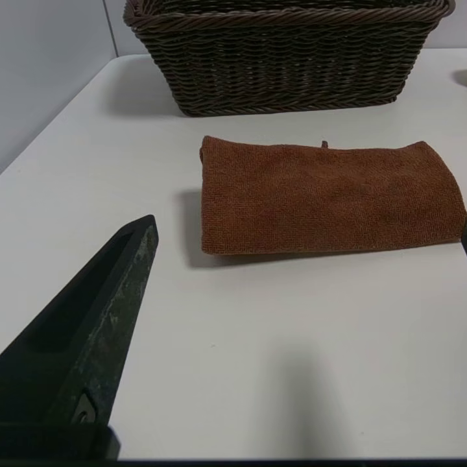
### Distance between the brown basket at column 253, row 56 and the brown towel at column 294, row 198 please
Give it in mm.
approx. 186 millimetres

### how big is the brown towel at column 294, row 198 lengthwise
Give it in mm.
approx. 162 millimetres

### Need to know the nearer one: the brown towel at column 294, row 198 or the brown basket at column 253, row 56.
the brown towel

